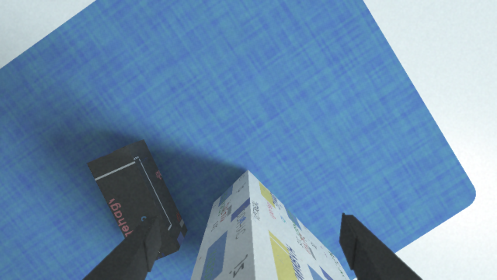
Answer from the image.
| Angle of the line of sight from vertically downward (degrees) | 7 |
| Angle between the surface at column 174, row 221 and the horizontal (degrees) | 90 |
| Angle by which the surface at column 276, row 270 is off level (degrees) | 90 |
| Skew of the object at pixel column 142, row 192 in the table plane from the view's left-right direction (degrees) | 66 |
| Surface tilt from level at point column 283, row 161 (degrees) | 0 |
